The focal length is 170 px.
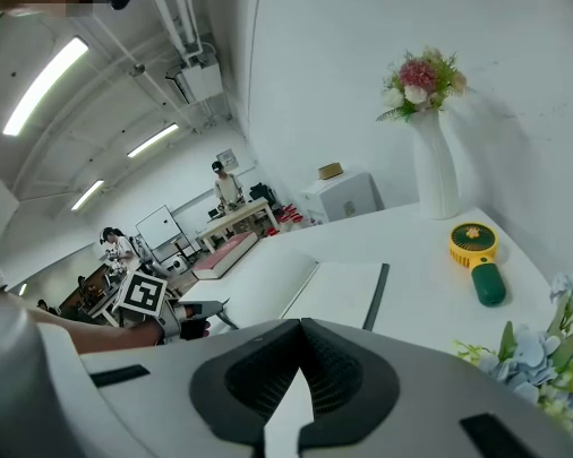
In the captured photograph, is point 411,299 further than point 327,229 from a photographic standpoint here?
No

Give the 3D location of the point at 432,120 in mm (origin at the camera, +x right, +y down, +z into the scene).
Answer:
(280, -216, 234)

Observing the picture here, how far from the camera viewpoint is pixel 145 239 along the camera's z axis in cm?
442.4

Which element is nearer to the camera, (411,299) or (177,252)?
(411,299)

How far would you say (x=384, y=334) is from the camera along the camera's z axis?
0.582 ft

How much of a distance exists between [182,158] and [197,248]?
8.612 feet

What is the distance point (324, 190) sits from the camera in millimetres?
731

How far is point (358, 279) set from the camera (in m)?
0.28

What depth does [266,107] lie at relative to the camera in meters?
1.71

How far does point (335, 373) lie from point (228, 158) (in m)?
5.27

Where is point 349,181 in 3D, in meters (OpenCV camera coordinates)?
(0.289, -0.222, 0.744)

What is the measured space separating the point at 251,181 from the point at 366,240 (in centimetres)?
484.6

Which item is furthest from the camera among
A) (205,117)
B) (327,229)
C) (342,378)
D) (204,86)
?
(205,117)

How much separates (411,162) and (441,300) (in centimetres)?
53.4

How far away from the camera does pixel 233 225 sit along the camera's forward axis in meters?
3.39

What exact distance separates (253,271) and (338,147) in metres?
0.82

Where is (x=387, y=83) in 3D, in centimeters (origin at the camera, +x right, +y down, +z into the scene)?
(21.6, -32.4, 27.0)

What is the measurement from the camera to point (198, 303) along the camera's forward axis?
0.949ft

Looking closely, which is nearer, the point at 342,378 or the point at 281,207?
the point at 342,378

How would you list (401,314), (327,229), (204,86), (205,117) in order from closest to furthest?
(401,314)
(327,229)
(204,86)
(205,117)

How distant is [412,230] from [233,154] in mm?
5114

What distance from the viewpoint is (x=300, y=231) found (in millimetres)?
647

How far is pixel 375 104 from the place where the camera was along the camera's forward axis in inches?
20.28
